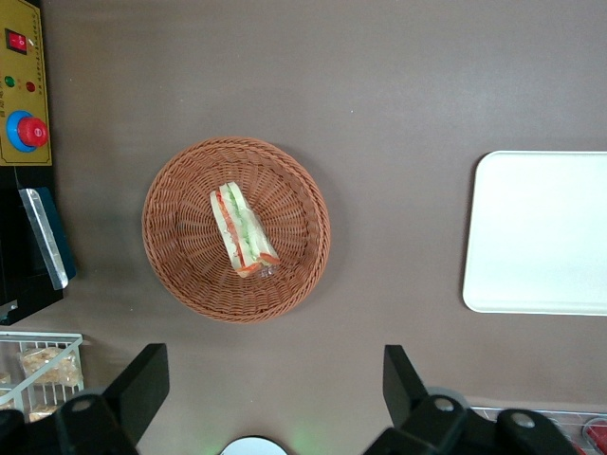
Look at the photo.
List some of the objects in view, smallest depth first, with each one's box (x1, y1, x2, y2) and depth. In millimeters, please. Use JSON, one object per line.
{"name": "wrapped sandwich", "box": [210, 182, 280, 278], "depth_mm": 503}
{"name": "white rectangular tray", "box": [463, 151, 607, 316], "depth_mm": 589}
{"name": "brown wicker basket", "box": [142, 137, 330, 323], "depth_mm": 619}
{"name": "packaged bread", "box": [20, 347, 83, 387], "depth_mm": 651}
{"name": "white wire basket", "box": [0, 331, 83, 421], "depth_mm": 682}

